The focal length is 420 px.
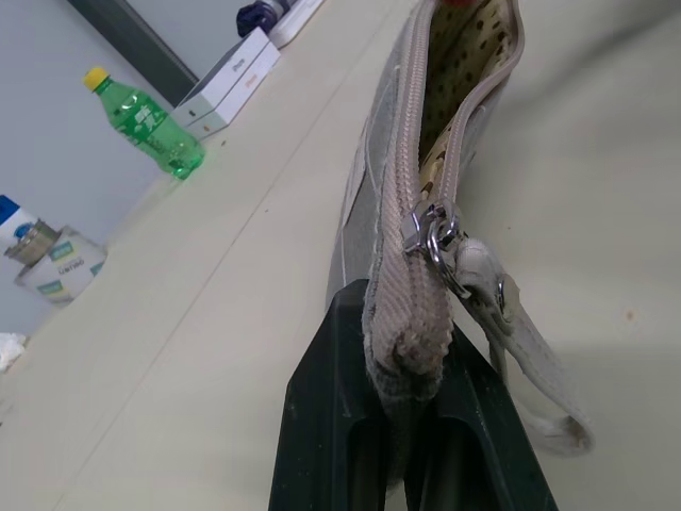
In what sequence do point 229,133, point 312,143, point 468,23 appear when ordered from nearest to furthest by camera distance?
1. point 468,23
2. point 312,143
3. point 229,133

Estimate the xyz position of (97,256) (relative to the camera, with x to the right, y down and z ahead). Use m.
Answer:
(-0.311, -0.004, 0.544)

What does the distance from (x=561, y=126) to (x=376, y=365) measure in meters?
0.173

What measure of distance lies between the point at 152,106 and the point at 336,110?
0.880 feet

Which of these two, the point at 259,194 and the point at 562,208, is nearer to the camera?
the point at 562,208

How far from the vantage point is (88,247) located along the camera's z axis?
540 mm

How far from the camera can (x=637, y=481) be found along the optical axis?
3.73 inches

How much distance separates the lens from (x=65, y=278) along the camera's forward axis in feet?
1.686

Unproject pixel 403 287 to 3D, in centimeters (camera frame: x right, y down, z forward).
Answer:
(1.0, 0.4, 6.3)

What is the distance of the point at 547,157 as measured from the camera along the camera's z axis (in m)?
0.179

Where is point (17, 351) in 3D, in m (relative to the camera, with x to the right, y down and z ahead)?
(-0.393, 0.114, 0.515)

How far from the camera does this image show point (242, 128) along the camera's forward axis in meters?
0.531

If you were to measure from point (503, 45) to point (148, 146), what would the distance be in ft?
1.592

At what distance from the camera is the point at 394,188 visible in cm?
7.5

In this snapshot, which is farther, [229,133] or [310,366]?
[229,133]

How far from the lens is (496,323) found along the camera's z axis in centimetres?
7.1

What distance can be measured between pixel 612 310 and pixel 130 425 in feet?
0.842

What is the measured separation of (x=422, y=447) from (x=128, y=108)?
21.50 inches

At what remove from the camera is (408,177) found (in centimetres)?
7.6

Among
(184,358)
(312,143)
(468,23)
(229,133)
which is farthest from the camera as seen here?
(229,133)

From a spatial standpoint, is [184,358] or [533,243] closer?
[533,243]

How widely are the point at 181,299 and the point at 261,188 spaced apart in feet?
0.375

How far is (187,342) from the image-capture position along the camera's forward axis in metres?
0.275
